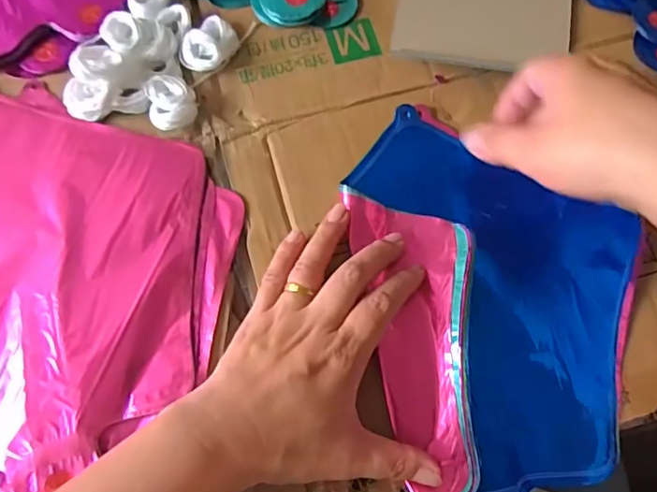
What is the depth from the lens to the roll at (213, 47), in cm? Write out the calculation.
Opposite edges: (182, 65), (234, 28)
Actual size across the line of sight ≈ 4.2 cm
Size in the image = √((234 - 182)² + (65 - 28)²) = 64 px
Focal length ≈ 530 px
Distance = focal length × actual size / size in the image = 530 × 4.2 / 64 = 34.8 cm
